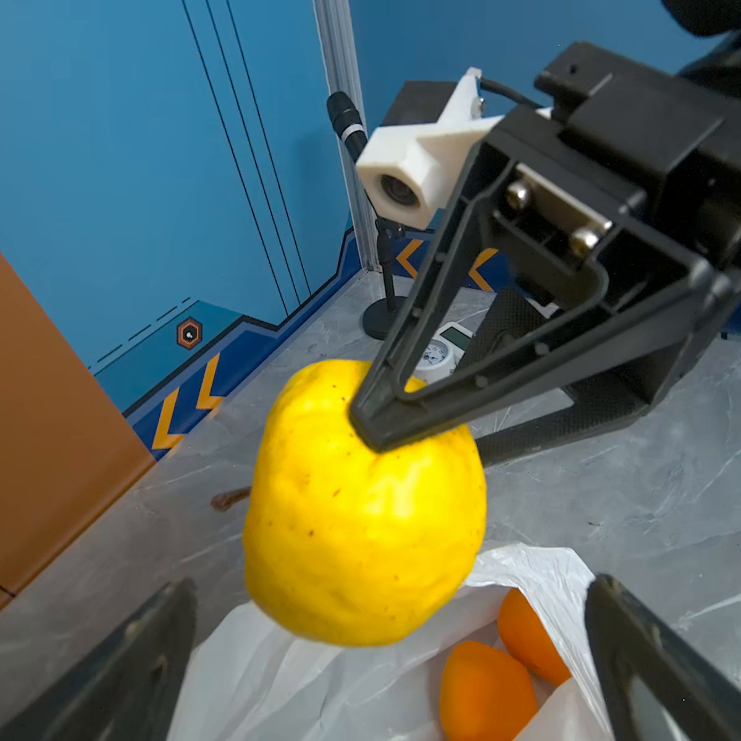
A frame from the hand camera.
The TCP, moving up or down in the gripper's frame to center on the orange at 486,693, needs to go 10 in down.
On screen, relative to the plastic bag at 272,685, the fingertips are higher.
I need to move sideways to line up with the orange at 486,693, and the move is 3 in right.
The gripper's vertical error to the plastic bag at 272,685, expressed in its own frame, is 7 in down.
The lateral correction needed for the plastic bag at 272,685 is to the left.
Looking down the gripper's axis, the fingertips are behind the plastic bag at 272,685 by 3 in.
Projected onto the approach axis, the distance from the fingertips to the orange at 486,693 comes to 4 in.
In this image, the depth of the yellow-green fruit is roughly 4 in.
